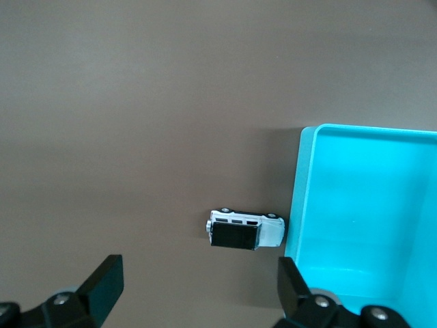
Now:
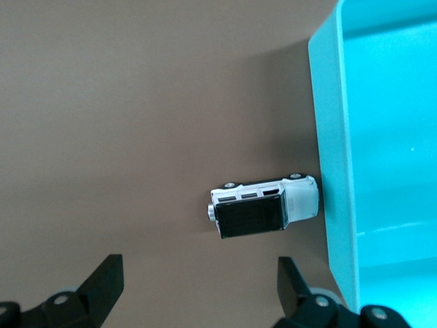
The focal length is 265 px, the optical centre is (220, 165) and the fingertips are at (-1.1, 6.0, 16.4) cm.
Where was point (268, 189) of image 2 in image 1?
[251, 220]
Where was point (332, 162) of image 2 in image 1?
[298, 212]
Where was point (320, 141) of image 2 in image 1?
[294, 196]
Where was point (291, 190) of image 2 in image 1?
[266, 225]
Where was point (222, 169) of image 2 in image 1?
[223, 197]
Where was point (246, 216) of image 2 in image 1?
[231, 235]
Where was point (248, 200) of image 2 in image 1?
[235, 224]
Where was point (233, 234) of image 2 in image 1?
[220, 244]
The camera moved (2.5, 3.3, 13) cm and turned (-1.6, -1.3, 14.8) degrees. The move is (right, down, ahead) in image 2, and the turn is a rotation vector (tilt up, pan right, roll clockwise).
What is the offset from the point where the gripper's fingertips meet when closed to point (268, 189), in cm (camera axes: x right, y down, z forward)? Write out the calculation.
Match in image 1: (251, 220)
Lens distortion: small
Corrected for the turn = (251, 220) rotated by (1.6, 1.3, -14.8) degrees = (269, 202)
Disparity in y = 202 - 189 = 13 px
Pixels from centre = 202 - 165 = 37 px
Depth = (focal length * move down - pixels from centre * move ahead) / disparity = (265 * 3.3 - 37 * 13) / 13 = (874.5 - 481) / 13 = 393.5 / 13 = 30.3 cm
Right of the camera = (x - centre x) * depth / focal length = (268 - 220) * 30.3 / 265 = 5.5 cm
Down from the camera = (y - centre y) * depth / focal length = (189 - 165) * 30.3 / 265 = 2.7 cm
From the fingertips = (right, down, depth) - fingertips = (5.5, 2.7, 30.3) - (-1.1, 6.0, 16.4) = (6.6, -3.3, 13.9) cm
Between the fingers? no
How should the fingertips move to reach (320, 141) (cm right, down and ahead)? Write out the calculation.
Match in image 1: (294, 196)
Lens distortion: small
Corrected for the turn = (294, 196) rotated by (1.6, 1.3, -14.8) degrees = (305, 168)
Disparity in y = 168 - 141 = 27 px
Pixels from centre = 168 - 165 = 3 px
Depth = (focal length * move down - pixels from centre * move ahead) / disparity = (265 * 3.3 - 3 * 13) / 27 = (874.5 - 39) / 27 = 835.5 / 27 = 30.9 cm
Right of the camera ≈ 11.8 cm
Down from the camera ≈ -2.7 cm
From the fingertips = (right, down, depth) - fingertips = (11.8, -2.7, 30.9) - (-1.1, 6.0, 16.4) = (12.9, -8.7, 14.5) cm
Between the fingers? no
